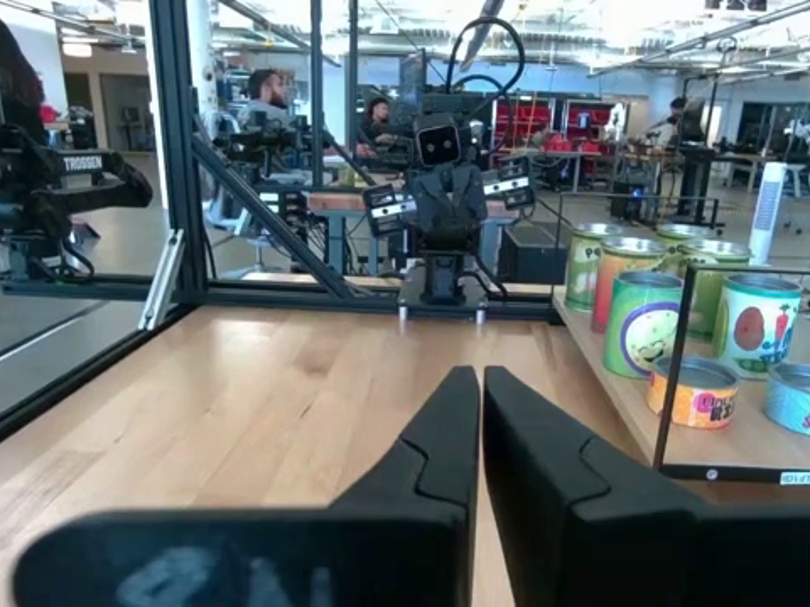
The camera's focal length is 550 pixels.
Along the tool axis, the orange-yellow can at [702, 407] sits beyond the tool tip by 25.4 centimetres.
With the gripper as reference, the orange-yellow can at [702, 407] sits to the right.
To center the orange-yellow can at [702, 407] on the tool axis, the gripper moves 18.8 centimetres to the right and 16.1 centimetres down.
